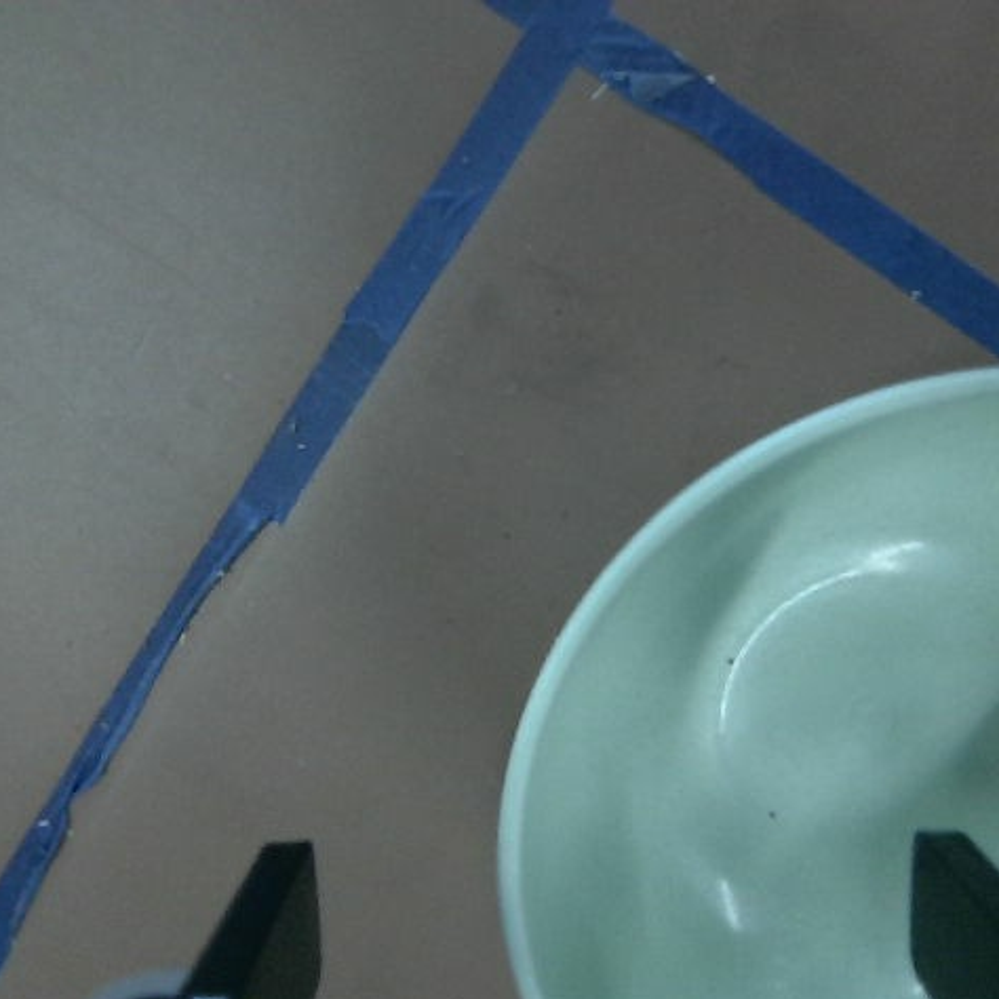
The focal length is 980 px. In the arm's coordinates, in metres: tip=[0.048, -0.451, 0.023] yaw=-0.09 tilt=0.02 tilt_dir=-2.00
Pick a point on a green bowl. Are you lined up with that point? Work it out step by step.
Green bowl: pixel (922, 612)
Where the gripper would land: (605, 842)
Offset right in the picture ≈ 0.059 m
Offset up in the picture ≈ 0.034 m
Picture right, in the arm's axes = (cos(yaw), sin(yaw)) = (cos(-0.09), sin(-0.09)) = (0.996, -0.090)
Picture up, in the arm's axes = (-sin(yaw), cos(yaw)) = (0.090, 0.996)
Move = offset right × picture right + offset up × picture up = 0.059 × (0.996, -0.090) + 0.034 × (0.090, 0.996) = (0.062, 0.029) m
Target = tip + move = (0.048, -0.451) + (0.062, 0.029) = (0.110, -0.422) m
Distance to move = √(0.062² + 0.029²) = 0.068 m
Lined up (within 0.02 m)? 0.068 ≥ 0.02, so no
